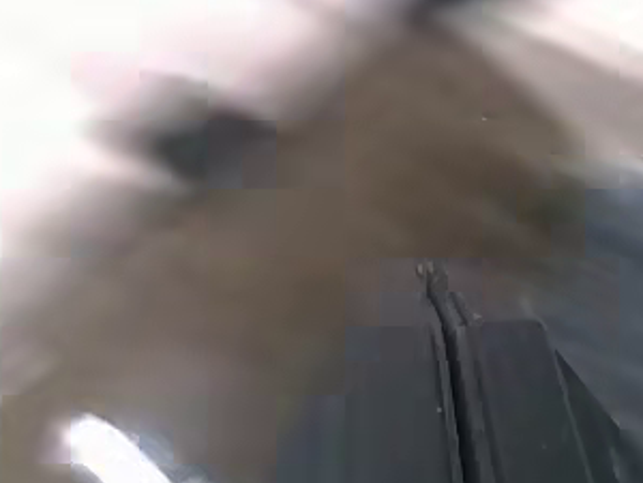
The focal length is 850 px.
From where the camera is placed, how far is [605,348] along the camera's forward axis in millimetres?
217

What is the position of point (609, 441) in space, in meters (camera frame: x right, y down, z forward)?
(0.023, 0.016, 0.068)

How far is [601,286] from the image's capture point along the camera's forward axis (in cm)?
23.3

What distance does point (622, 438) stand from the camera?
0.071 metres

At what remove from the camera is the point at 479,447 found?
6.6 centimetres

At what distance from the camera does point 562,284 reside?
0.232m

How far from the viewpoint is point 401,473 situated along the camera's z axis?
6.4 centimetres

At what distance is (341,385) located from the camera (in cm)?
7.4

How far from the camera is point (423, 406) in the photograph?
7.0 centimetres

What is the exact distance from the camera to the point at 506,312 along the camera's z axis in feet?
0.266
